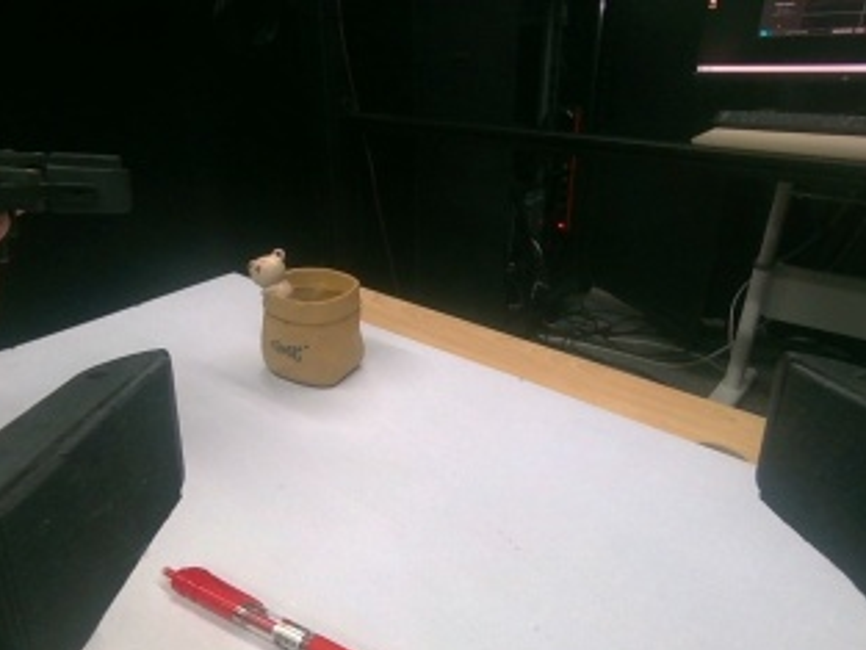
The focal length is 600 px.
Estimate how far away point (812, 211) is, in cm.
169.4
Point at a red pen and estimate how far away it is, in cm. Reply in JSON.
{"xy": [200, 587], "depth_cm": 29.9}
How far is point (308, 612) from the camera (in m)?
0.297
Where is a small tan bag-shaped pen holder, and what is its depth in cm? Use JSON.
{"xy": [314, 344], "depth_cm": 47.0}
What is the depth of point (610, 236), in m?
2.037
